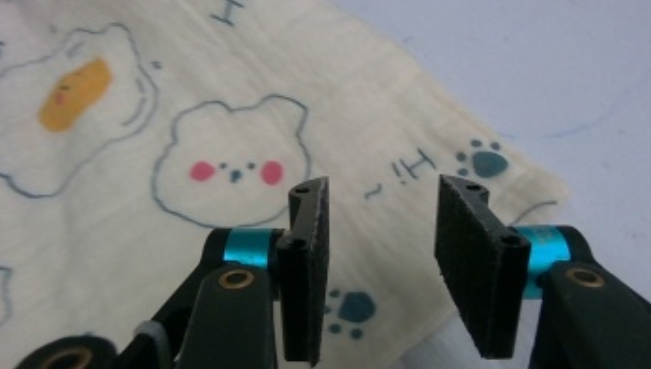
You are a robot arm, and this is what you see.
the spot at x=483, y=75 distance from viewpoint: 14.9cm.
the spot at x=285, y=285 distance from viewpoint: 7.1cm.
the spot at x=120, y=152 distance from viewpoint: 14.9cm.
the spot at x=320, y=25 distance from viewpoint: 17.3cm.
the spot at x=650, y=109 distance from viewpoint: 13.4cm.
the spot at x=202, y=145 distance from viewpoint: 14.6cm.
